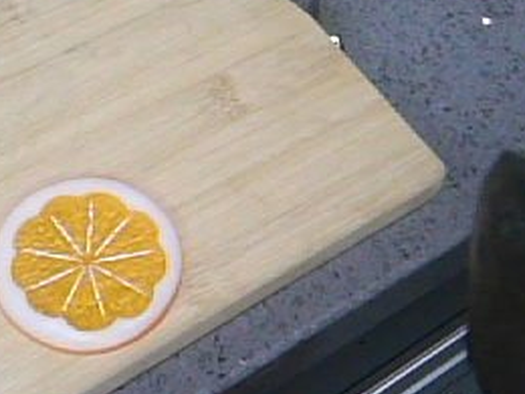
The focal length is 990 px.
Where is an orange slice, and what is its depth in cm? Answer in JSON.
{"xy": [87, 261], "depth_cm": 30.5}
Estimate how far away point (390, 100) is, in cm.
36.5
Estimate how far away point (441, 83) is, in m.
0.371
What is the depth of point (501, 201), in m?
0.101
